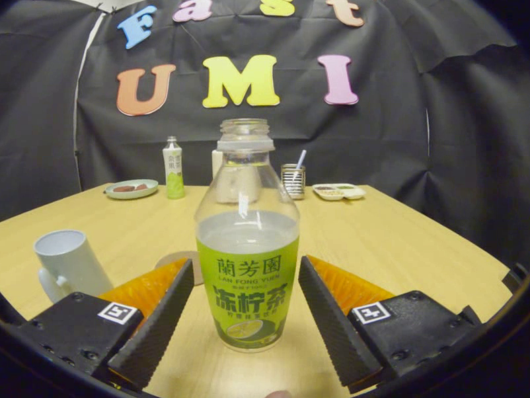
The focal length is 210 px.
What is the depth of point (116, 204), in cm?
54.8
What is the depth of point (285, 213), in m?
0.122
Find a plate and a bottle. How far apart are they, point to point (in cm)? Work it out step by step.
Plate: at (121, 196), depth ≈ 59.8 cm
Bottle: at (247, 213), depth ≈ 11.6 cm
Offset across the image ≈ 41.6 cm
Depth offset = 59.8 − 11.6 = 48.2 cm
Distance = √(offset across the image² + depth offset²) = √(41.6² + 48.2²) = 63.7 cm
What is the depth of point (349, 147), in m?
0.797
